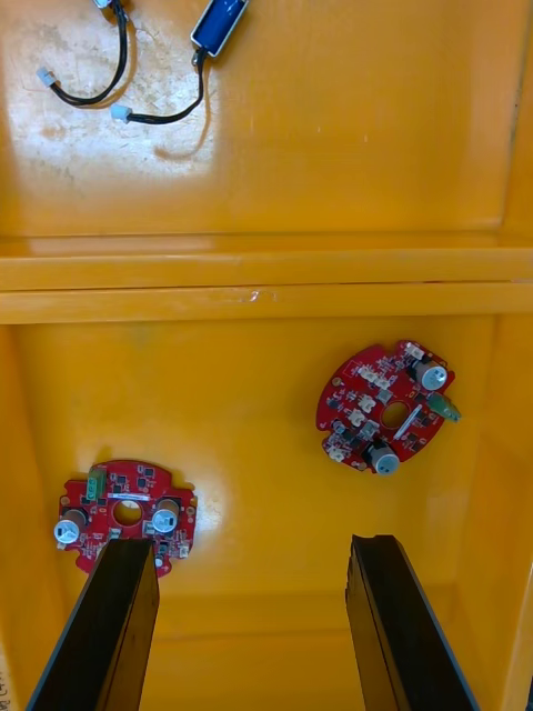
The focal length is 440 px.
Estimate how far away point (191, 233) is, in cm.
25.1
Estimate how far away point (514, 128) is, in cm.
24.0
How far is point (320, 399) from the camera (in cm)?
26.8
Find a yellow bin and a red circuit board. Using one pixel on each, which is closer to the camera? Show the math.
Yellow bin: at (205, 300), depth ≈ 19.8 cm
Red circuit board: at (374, 379), depth ≈ 26.4 cm
Depths: 19.8 < 26.4
Closer to the camera: yellow bin
